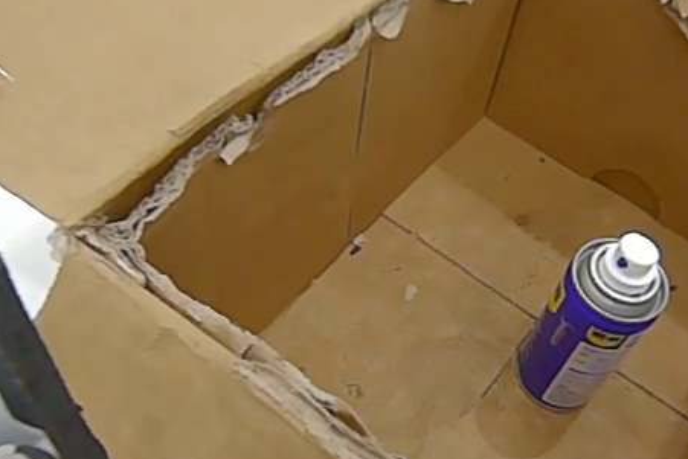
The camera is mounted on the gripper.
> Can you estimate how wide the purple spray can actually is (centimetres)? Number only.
4.1
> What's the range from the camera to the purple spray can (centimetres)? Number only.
32.0
